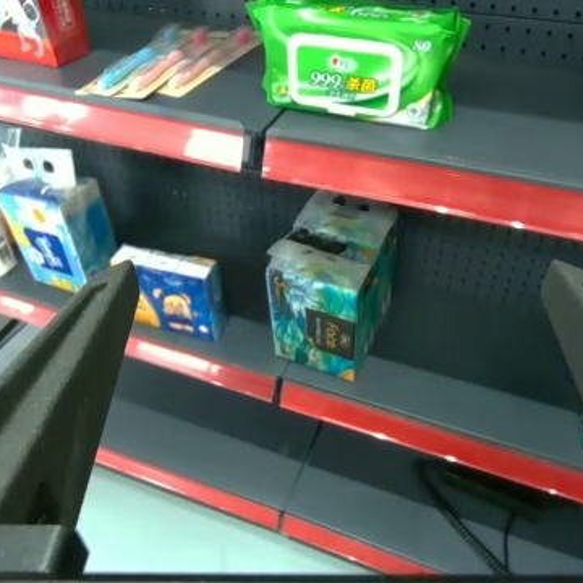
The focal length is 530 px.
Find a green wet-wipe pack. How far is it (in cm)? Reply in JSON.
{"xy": [353, 65], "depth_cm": 50.8}
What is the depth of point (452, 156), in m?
0.49
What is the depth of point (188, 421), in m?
1.11
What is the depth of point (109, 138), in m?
0.58
